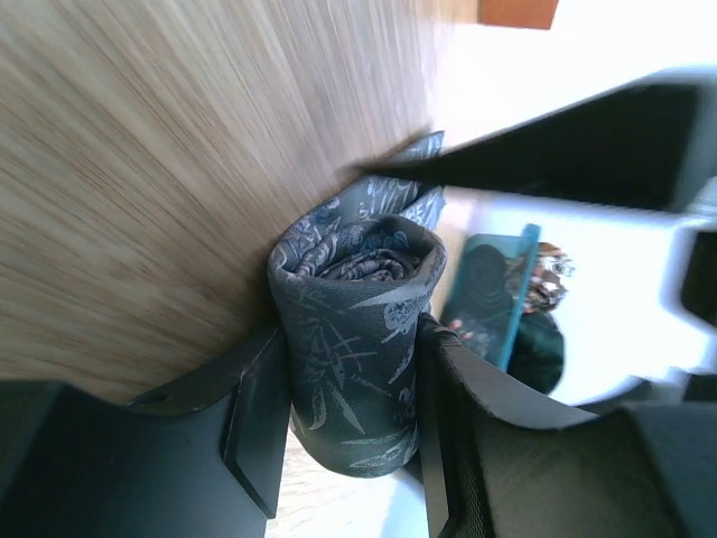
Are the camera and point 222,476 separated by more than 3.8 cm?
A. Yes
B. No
A. Yes
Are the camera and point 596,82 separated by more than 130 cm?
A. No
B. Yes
A. No
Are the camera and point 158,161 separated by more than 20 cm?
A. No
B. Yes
A. No
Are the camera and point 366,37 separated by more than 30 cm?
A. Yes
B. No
B. No
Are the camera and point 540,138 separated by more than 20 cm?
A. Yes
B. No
B. No
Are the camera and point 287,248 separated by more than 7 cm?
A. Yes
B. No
A. Yes
